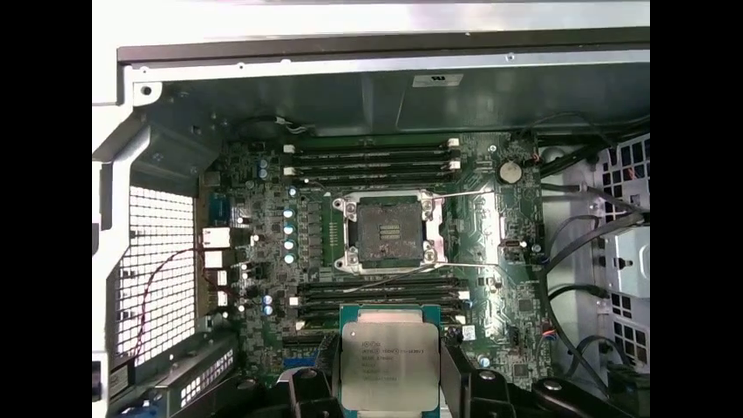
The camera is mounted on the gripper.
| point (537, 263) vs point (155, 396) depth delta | 0.106 m |
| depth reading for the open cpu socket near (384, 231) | 0.318 m |
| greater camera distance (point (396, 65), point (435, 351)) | Point (396, 65) |
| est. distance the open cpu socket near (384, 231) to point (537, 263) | 0.141 m |
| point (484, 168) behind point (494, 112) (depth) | 0.049 m |
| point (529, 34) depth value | 0.174 m |
